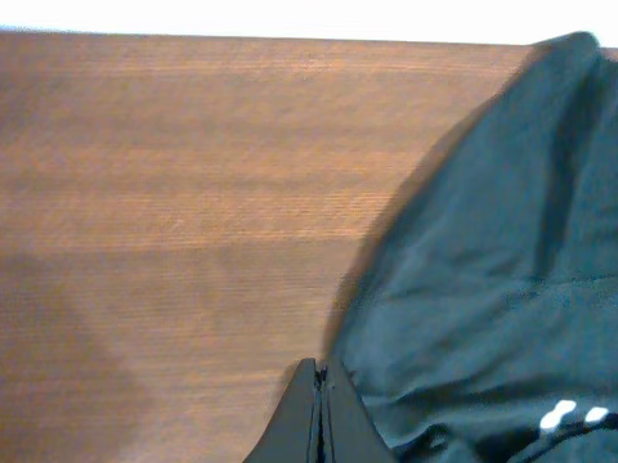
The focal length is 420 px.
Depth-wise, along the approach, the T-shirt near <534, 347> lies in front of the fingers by 6.0 in.
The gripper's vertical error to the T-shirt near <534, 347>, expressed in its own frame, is 5.0 in down.
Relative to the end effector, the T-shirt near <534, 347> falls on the right.
